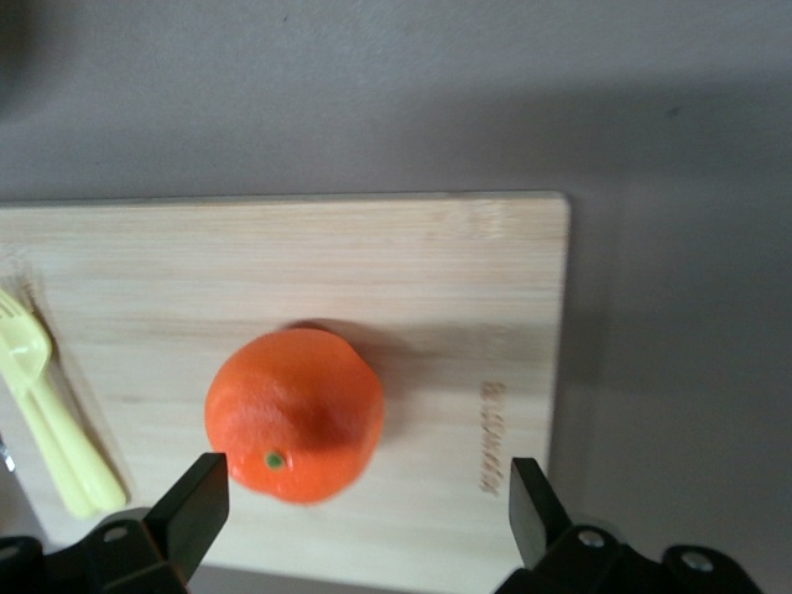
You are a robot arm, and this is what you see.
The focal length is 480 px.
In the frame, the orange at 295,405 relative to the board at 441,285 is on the left.
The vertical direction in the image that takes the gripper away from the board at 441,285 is down.
